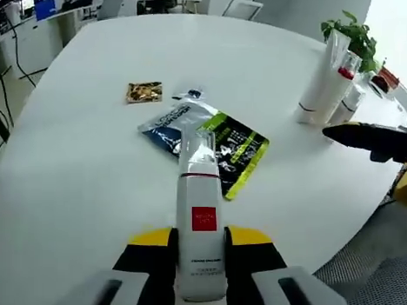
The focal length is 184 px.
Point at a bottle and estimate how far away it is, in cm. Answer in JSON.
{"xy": [199, 214], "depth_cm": 10.2}
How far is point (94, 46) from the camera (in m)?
0.47
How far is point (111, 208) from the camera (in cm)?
18.0
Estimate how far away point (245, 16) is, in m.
1.17
